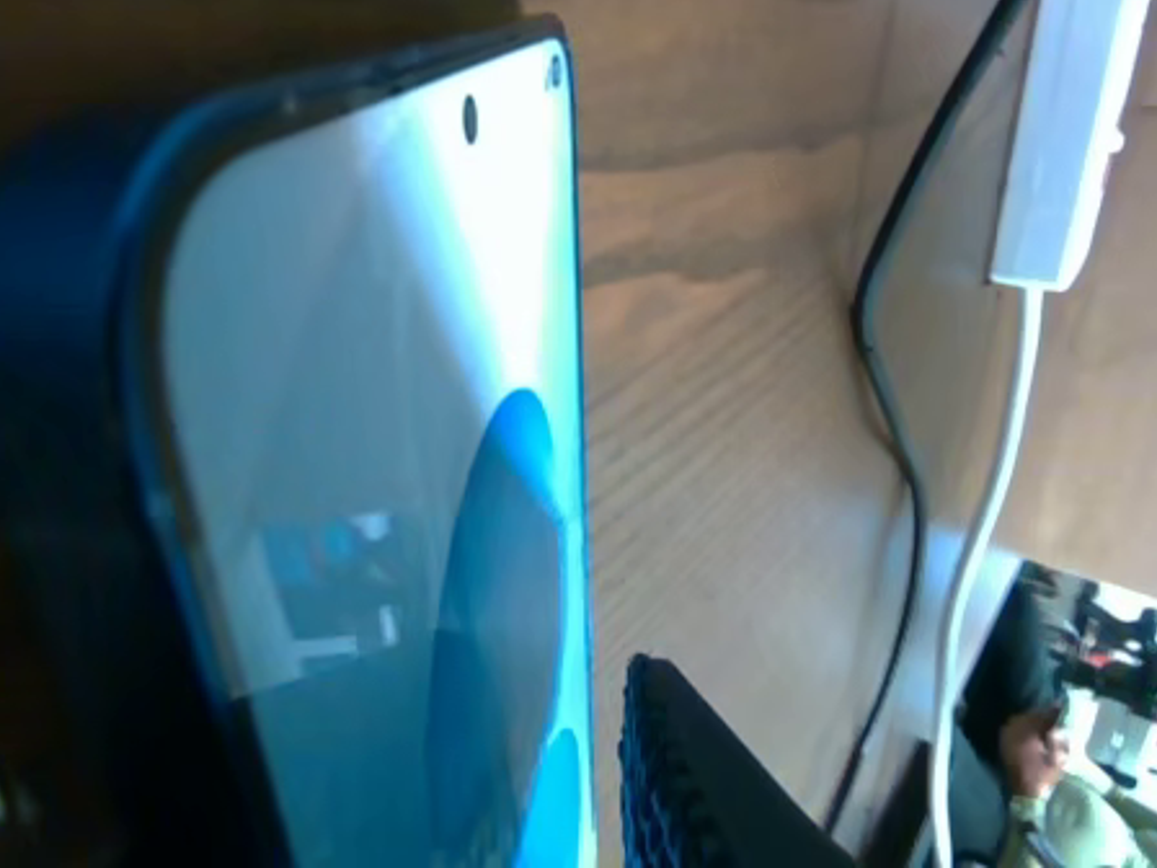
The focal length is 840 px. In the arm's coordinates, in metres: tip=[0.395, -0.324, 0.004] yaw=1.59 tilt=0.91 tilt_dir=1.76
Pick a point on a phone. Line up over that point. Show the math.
Phone: at (269, 285)
Going straight down, the gripper lands at: (498, 700)
Gap right in the image ≈ -0.027 m
Gap up in the image ≈ 0.053 m
Image right, in the arm's axes = (cos(yaw), sin(yaw)) = (cos(1.59), sin(1.59)) = (-0.019, 1.000)
Image up, in the arm's axes = (-sin(yaw), cos(yaw)) = (-1.000, -0.019)
Move = gap right × image right + gap up × image up = -0.027 × (-0.019, 1.000) + 0.053 × (-1.000, -0.019) = (-0.052, -0.028) m
New position = tip + move = (0.395, -0.324) + (-0.052, -0.028) = (0.343, -0.352) m
Length of the move = √((-0.052)² + (-0.028)²) = 0.059 m
Lined up to begin with (within 0.02 m)? 0.059 ≥ 0.02, so no
